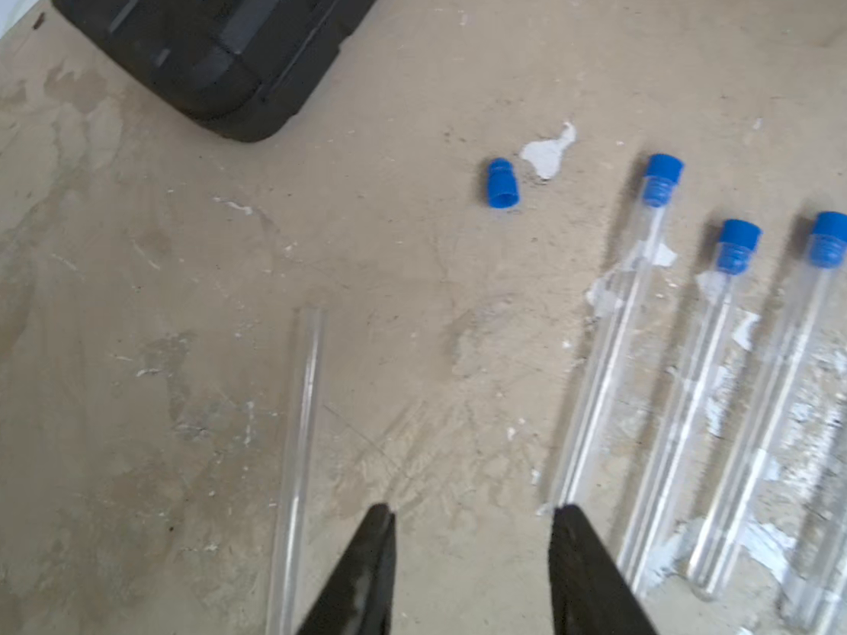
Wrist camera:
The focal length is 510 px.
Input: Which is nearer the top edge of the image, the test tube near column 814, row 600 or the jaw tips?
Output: the jaw tips
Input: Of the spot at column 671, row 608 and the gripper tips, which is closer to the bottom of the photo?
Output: the spot at column 671, row 608
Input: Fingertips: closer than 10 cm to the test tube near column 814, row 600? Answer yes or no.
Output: no
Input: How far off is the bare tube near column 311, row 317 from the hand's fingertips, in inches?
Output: around 7.5 in
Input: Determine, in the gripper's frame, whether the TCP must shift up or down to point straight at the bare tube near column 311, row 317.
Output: down
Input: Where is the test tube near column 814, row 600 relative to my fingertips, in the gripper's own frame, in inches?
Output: 5.4 in right, 4.9 in down, 2.4 in forward
